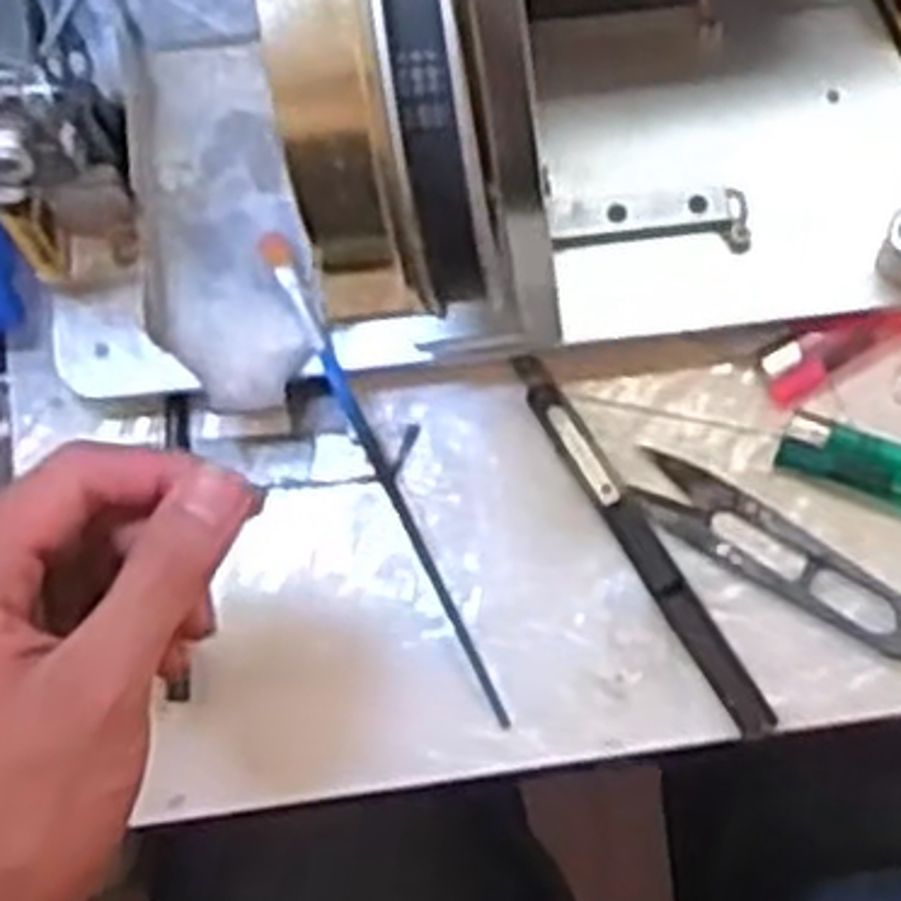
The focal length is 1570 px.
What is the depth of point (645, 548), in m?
0.487
